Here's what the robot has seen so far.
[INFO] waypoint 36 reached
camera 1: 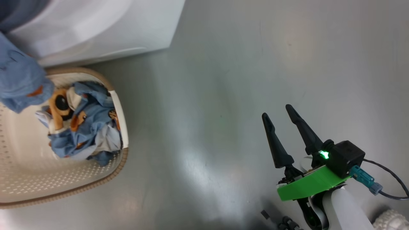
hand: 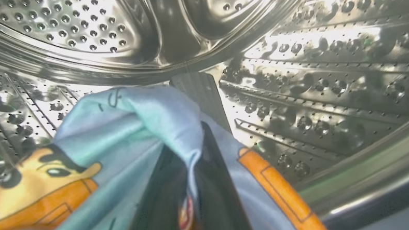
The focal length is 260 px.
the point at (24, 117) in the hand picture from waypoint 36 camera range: 26.9 centimeters
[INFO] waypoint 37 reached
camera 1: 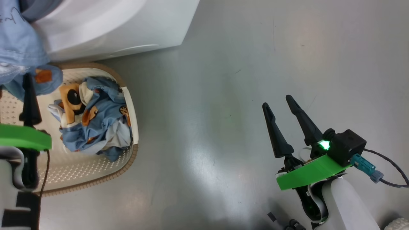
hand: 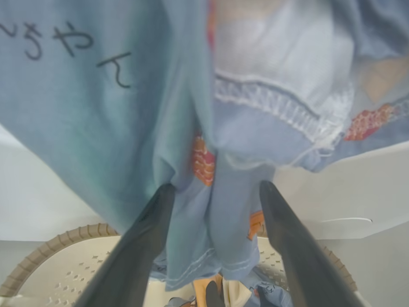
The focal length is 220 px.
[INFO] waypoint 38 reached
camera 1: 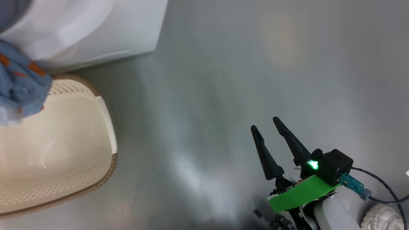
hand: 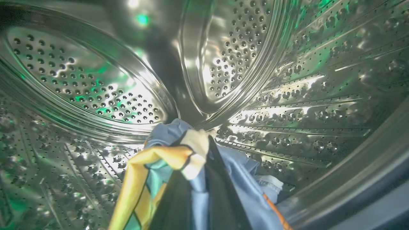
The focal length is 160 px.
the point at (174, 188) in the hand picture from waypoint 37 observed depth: 9.7 centimeters
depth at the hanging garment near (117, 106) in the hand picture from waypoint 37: 7.4 centimeters
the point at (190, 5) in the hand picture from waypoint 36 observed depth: 31.4 centimeters
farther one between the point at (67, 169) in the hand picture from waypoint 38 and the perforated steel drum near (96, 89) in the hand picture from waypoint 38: the perforated steel drum near (96, 89) in the hand picture from waypoint 38
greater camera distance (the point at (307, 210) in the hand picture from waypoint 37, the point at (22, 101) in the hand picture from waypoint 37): the point at (307, 210) in the hand picture from waypoint 37
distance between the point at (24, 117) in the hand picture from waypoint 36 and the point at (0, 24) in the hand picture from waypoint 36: 12.6 centimeters
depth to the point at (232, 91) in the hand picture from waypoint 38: 35.9 centimeters
